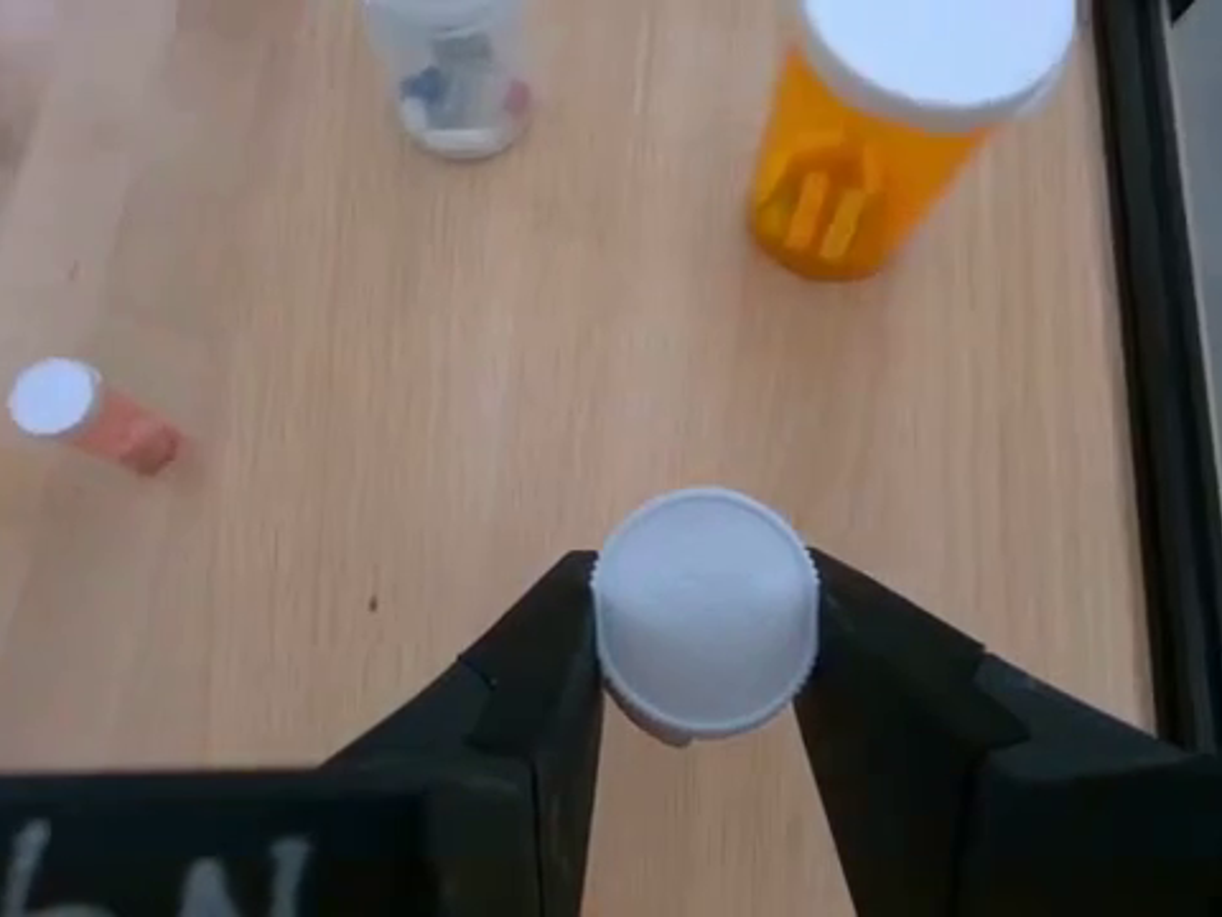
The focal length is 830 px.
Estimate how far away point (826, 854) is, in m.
0.287
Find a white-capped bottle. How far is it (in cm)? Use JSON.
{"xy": [698, 607], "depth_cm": 9.2}
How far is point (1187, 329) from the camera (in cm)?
33.9
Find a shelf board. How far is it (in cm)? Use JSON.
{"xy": [446, 304], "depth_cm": 34.0}
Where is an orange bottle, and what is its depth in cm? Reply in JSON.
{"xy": [899, 115], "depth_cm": 13.7}
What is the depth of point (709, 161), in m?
0.361
